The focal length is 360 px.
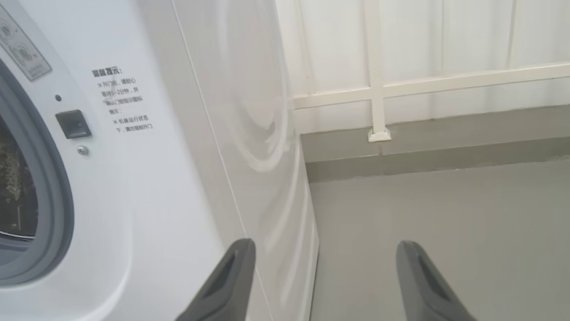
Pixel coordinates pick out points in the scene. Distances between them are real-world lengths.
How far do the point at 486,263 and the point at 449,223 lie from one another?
15.6cm

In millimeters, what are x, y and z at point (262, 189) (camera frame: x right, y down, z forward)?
(-28, 36, 447)

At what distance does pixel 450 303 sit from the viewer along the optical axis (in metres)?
0.077

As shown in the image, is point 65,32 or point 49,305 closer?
point 65,32

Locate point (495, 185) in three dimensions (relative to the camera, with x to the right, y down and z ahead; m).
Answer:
(0.566, 0.064, 0.925)

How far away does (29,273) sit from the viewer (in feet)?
1.305

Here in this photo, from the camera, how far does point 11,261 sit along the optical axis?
1.317 feet

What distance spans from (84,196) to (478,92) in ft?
3.983

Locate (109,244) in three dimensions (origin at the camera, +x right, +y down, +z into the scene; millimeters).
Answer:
(-174, 84, 359)

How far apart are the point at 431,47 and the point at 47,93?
1.038 meters

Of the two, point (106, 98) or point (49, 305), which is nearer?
point (106, 98)

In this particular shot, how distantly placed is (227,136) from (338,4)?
871 mm

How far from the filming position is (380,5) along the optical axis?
3.527 ft

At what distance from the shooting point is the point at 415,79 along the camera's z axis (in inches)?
44.38

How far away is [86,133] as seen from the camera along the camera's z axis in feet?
1.015

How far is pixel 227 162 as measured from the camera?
34.4cm

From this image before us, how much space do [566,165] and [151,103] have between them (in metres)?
1.108

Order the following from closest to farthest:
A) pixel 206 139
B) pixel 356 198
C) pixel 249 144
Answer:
pixel 206 139 → pixel 249 144 → pixel 356 198

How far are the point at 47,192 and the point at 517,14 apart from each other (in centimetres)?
115.2

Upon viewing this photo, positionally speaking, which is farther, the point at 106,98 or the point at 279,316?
the point at 279,316

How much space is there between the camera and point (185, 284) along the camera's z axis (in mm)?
342

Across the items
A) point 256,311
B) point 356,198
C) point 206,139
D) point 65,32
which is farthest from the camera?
point 356,198

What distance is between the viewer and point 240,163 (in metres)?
0.380
